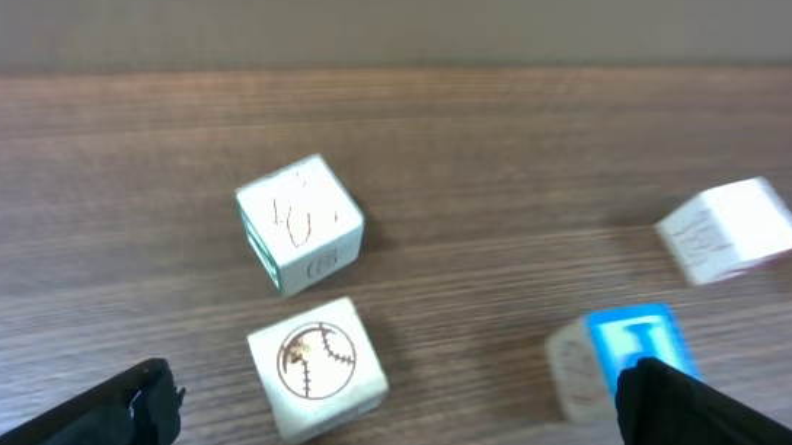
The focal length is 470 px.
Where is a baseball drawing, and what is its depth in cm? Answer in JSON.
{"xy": [315, 361], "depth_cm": 13.0}
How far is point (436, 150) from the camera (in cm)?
21.2
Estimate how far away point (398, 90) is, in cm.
22.7
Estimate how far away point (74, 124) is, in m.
0.19
